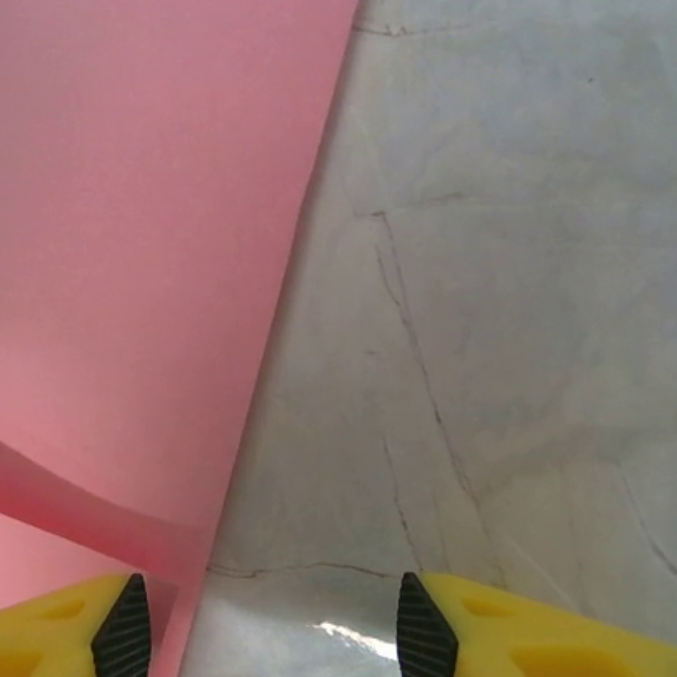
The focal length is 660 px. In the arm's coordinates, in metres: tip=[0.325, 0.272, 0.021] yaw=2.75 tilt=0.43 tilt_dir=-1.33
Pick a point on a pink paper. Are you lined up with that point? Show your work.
Pink paper: pixel (54, 157)
Spot straight below the gripper: (289, 577)
Offset right in the image ≈ -0.037 m
Offset up in the image ≈ 0.066 m
Image right, in the arm's axes = (cos(yaw), sin(yaw)) = (cos(2.75), sin(2.75)) = (-0.924, 0.382)
Image up, in the arm's axes = (-sin(yaw), cos(yaw)) = (-0.382, -0.924)
Move = offset right × image right + offset up × image up = -0.037 × (-0.924, 0.382) + 0.066 × (-0.382, -0.924) = (0.009, -0.075) m
Goal = tip + move = (0.325, 0.272) + (0.009, -0.075) = (0.334, 0.197) m
Distance to move = √(0.009² + (-0.075)²) = 0.076 m
Lined up (within 0.02 m)? 0.076 ≥ 0.02, so no
